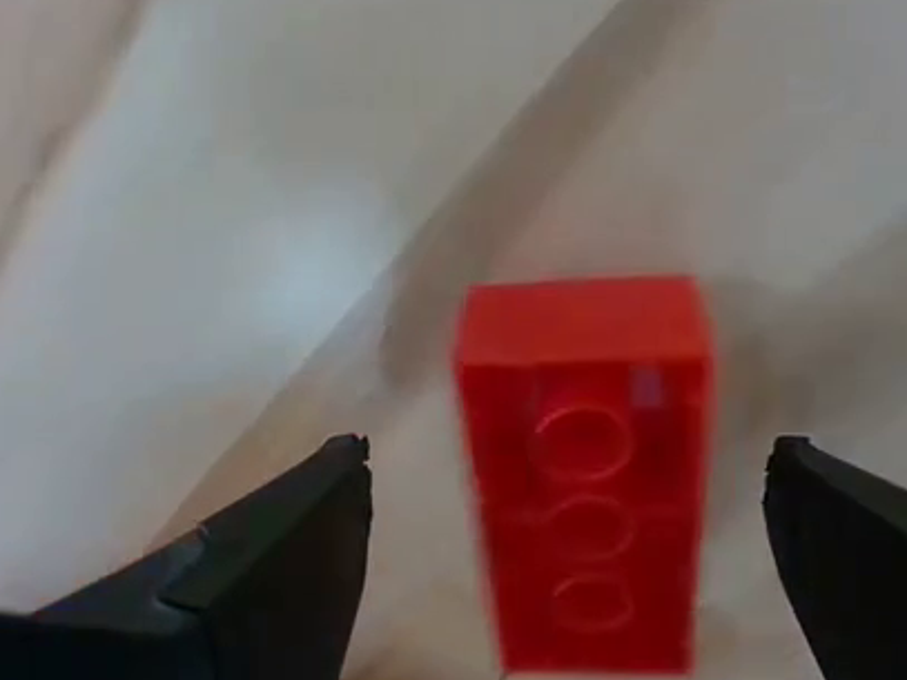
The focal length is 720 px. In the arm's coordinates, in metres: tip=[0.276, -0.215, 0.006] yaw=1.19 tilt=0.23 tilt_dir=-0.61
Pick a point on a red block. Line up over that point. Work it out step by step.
Red block: at (582, 469)
Going straight down, the gripper lands at: (572, 467)
Error right in the image ~ 0.001 m
Error up in the image ~ 0.009 m
Image right, in the arm's axes = (cos(yaw), sin(yaw)) = (cos(1.19), sin(1.19)) = (0.372, 0.928)
Image up, in the arm's axes = (-sin(yaw), cos(yaw)) = (-0.928, 0.372)
Move = error right * image right + error up * image up = 0.001 * (0.372, 0.928) + 0.009 * (-0.928, 0.372) = (-0.008, 0.004) m
Goal = tip + move = (0.276, -0.215) + (-0.008, 0.004) = (0.268, -0.211) m
Length of the move = sqrt((-0.008)**2 + 0.004**2) = 0.009 m
Lined up before the move (within 0.02 m)? 0.009 < 0.02, so yes
